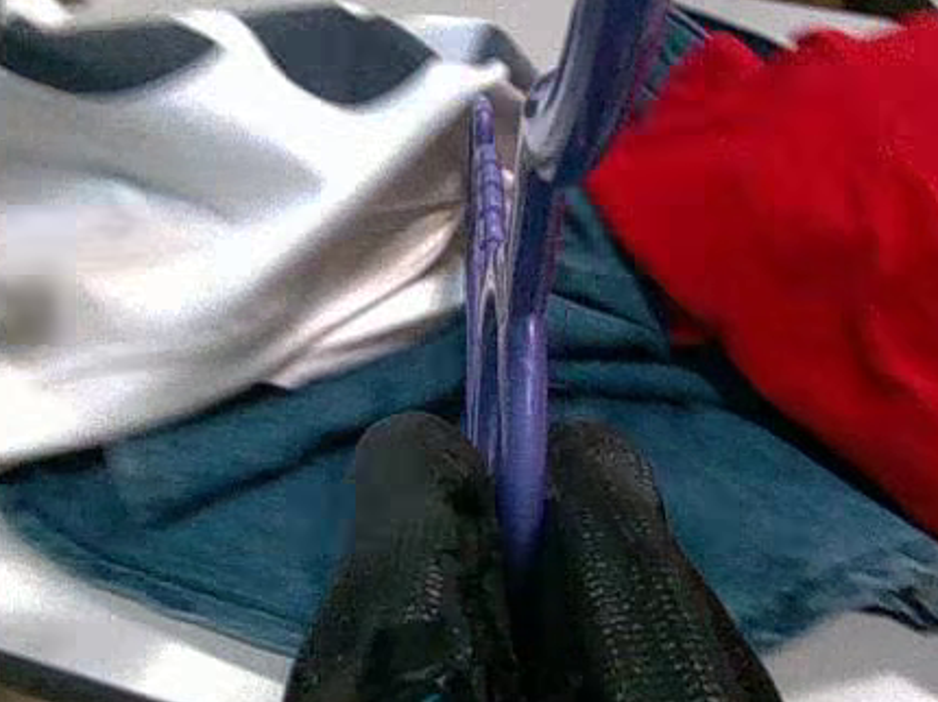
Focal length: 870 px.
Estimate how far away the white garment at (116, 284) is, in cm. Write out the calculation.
Actual size ≈ 8.8 cm
Endpoints: (72, 96), (150, 424)
Size in pixels = sqrt((150 - 72)^2 + (424 - 96)^2) = 337 px
Depth = focal length * actual size / size in pixels = 870 * 8.8 / 337 = 22.7 cm
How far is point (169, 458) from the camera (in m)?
0.236
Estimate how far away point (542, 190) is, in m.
0.069
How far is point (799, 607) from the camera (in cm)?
21.8
